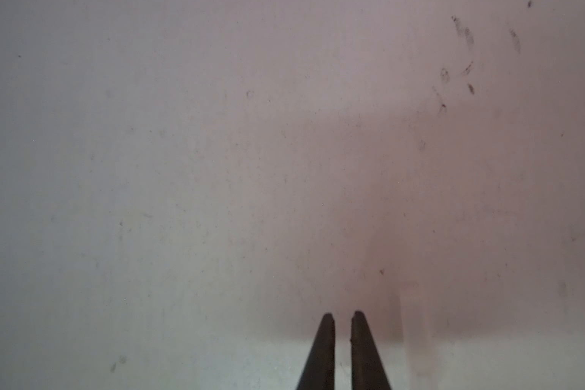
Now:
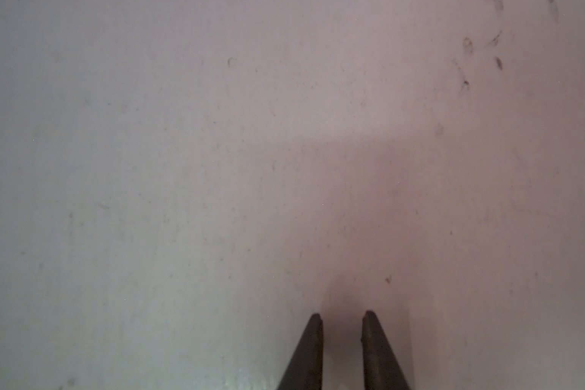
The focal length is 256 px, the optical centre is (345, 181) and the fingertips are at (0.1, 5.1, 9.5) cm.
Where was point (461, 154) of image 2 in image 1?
[441, 165]
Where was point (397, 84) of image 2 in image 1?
[386, 108]
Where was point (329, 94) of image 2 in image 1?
[330, 118]
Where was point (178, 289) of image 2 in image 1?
[209, 282]
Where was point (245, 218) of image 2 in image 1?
[263, 222]
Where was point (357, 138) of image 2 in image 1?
[354, 154]
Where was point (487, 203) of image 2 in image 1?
[463, 205]
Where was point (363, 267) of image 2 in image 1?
[361, 260]
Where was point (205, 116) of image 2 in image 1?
[228, 139]
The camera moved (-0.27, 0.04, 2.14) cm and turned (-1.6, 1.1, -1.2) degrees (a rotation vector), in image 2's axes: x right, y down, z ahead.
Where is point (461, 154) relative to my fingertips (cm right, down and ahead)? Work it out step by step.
Same point in image 1: (441, 165)
Lens distortion: small
With the camera's turn undone = (441, 165) rotated by (1.6, -1.1, 1.2) degrees = (436, 160)
Disparity in x = 436 − 461 = -25 px
Pixels from centre = 436 − 345 = 91 px
Depth = (focal length × move right − pixels from centre × move ahead) ÷ disparity = (256 × (-0.27) − 91 × 2.14) ÷ (-25) = (-69.12 − 194.74) ÷ (-25) = -263.86 ÷ (-25) = 10.6 cm
Right of the camera = (x − centre x) × depth ÷ focal length = (461 − 345) × 10.6 ÷ 256 = 4.8 cm
Down from the camera = (y − centre y) × depth ÷ focal length = (154 − 181) × 10.6 ÷ 256 = -1.1 cm
From the fingertips = (right, down, depth) − fingertips = (4.8, -1.1, 10.6) − (0.1, 5.1, 9.5) = (4.7, -6.2, 1.1) cm
Between the fingers? no
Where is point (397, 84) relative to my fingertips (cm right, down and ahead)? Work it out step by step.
Same point in image 1: (386, 108)
Lens distortion: small
With the camera's turn undone = (386, 108) rotated by (1.6, -1.1, 1.2) degrees = (383, 101)
Disparity in y = 101 − 84 = 17 px
Pixels from centre = 101 − 181 = -80 px
Depth = (focal length × move down − pixels from centre × move ahead) ÷ disparity = (256 × 0.04 − (-80) × 2.14) ÷ 17 = (10.24 − (-171.2)) ÷ 17 = 181.44 ÷ 17 = 10.7 cm
Right of the camera ≈ 2.1 cm
Down from the camera ≈ -3.7 cm
From the fingertips = (right, down, depth) − fingertips = (2.1, -3.7, 10.7) − (0.1, 5.1, 9.5) = (2.0, -8.8, 1.2) cm
Between the fingers? no
